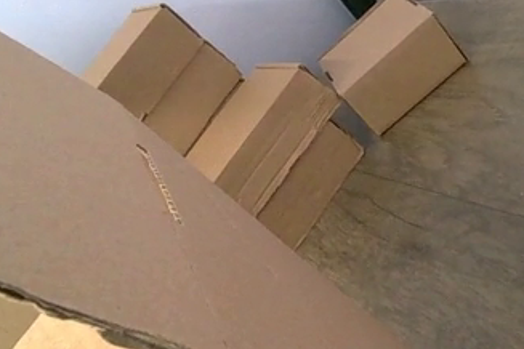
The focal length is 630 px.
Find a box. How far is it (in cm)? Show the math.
Pixel: (396, 53)
Edges: (345, 98), (436, 19)
Span in pixels = sqrt((436 - 345)^2 + (98 - 19)^2) = 121 px
Physical span: about 10.7 cm
Depth = focal length * physical span / span in pixels = 630 * 10.7 / 121 = 55.7 cm
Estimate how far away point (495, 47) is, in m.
0.576
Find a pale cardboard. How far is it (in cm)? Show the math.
Pixel: (297, 205)
Edges: (290, 169), (330, 199)
Span in pixels = sqrt((330 - 290)^2 + (199 - 169)^2) = 50 px
Physical span: about 4.9 cm
Depth = focal length * physical span / span in pixels = 630 * 4.9 / 50 = 61.7 cm
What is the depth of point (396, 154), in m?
0.575
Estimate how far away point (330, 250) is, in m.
0.550
